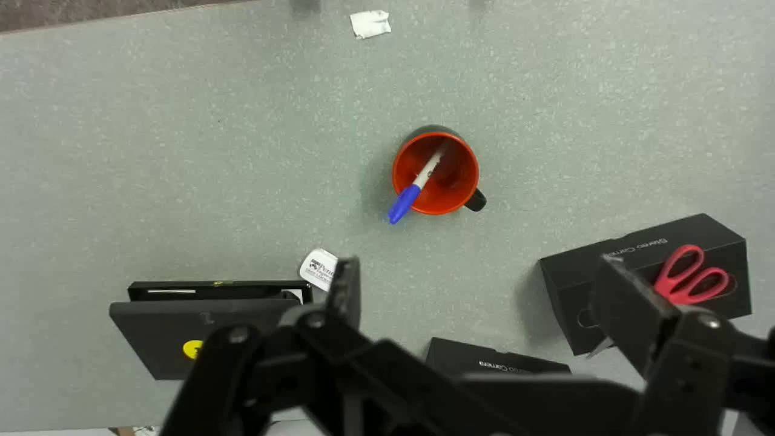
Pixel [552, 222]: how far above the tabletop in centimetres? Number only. 0.0
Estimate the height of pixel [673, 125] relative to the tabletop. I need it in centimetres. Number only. 0.0
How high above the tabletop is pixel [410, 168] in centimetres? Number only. 2.5
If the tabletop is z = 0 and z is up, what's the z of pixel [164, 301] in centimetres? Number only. 4.1
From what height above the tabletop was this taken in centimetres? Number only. 52.6
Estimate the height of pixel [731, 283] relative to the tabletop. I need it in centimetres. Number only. 6.3
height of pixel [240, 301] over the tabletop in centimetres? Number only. 4.4
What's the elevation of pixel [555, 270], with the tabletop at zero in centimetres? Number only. 3.0
